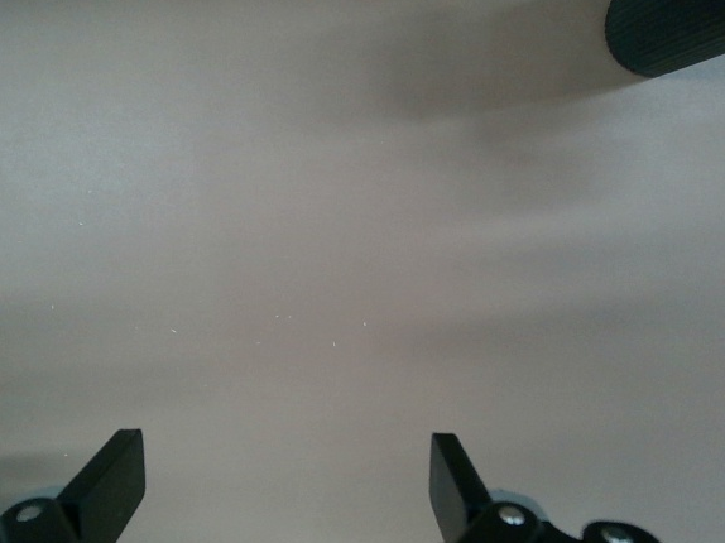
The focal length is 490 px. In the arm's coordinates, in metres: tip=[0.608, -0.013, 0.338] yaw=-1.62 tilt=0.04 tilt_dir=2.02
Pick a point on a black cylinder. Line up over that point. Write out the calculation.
Black cylinder: pixel (665, 25)
Spot straight below the gripper: (322, 280)
Gap right in the image: about 0.270 m
Gap up in the image: about 0.214 m
Image right, in the arm's axes = (cos(yaw), sin(yaw)) = (cos(-1.62), sin(-1.62)) = (-0.049, -0.999)
Image up, in the arm's axes = (-sin(yaw), cos(yaw)) = (0.999, -0.049)
Move = gap right * image right + gap up * image up = 0.270 * (-0.049, -0.999) + 0.214 * (0.999, -0.049) = (0.201, -0.280) m
New position = tip + move = (0.608, -0.013) + (0.201, -0.280) = (0.809, -0.293) m
Length of the move = sqrt(0.201^2 + (-0.280)^2) = 0.345 m
Lined up before the move (within 0.02 m)? 0.345 >= 0.02, so no
